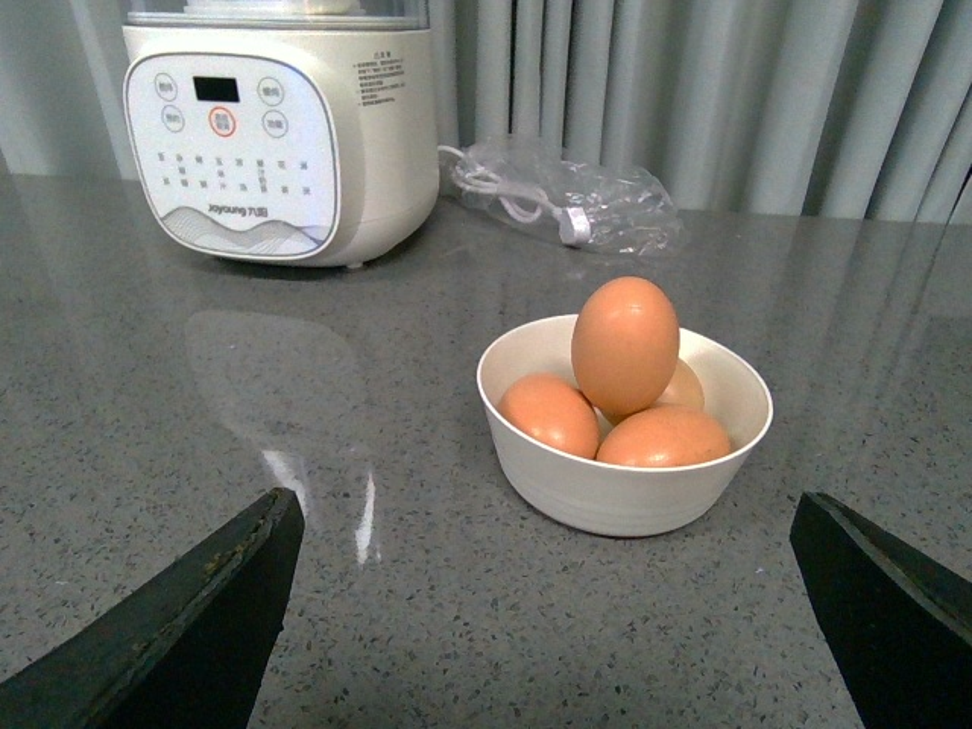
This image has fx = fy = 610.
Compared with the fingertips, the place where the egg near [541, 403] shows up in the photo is higher.
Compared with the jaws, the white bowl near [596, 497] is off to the right.
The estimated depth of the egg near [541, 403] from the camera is 24.6 cm.
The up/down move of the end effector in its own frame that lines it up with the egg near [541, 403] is 6.5 cm down.
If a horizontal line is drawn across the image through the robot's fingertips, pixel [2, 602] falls below it.
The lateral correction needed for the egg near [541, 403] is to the right.
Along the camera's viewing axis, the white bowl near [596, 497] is 21.7 cm out.
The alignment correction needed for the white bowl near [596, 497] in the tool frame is 3.1 cm right and 7.7 cm down.
